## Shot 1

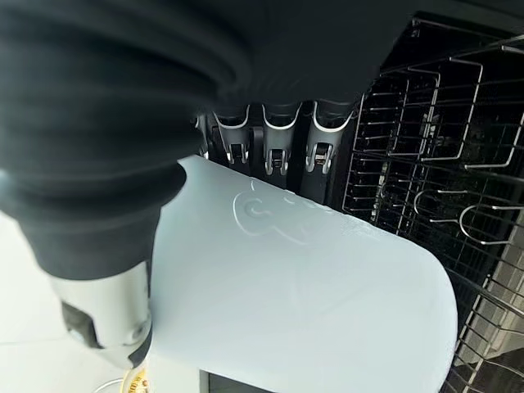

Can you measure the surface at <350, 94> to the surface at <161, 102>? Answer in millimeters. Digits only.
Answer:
60
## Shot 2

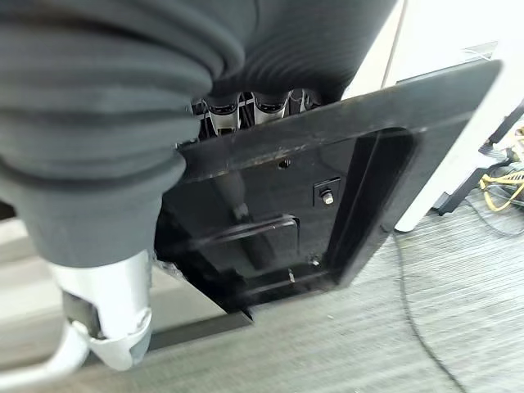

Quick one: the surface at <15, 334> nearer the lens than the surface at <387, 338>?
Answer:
Yes
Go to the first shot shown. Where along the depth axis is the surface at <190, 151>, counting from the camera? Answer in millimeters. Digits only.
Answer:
65
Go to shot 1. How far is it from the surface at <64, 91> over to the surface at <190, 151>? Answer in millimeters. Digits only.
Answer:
30
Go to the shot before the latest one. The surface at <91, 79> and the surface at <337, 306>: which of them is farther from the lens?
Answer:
surface at <337, 306>
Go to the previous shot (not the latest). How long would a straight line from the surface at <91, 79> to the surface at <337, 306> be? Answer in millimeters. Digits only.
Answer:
131
